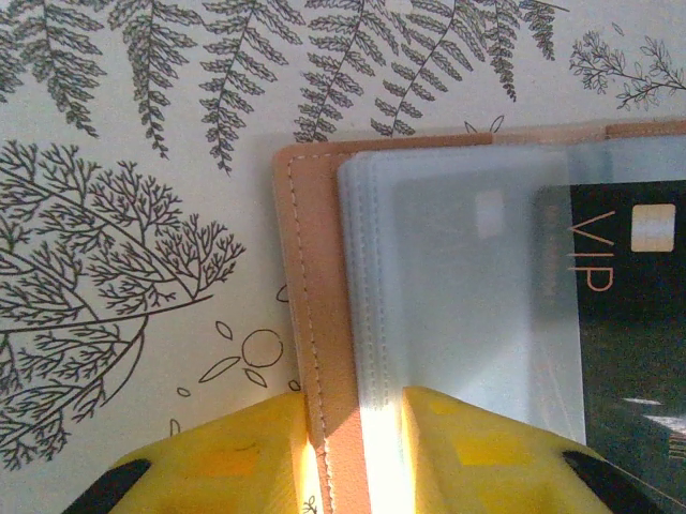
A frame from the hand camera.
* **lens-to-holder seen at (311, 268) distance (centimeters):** 9
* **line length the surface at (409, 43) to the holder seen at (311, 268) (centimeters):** 6
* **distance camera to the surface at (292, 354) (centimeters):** 10
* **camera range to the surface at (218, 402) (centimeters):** 9
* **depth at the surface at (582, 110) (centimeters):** 13
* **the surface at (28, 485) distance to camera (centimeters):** 8
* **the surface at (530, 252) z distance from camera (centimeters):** 10
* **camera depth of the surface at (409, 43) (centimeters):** 10
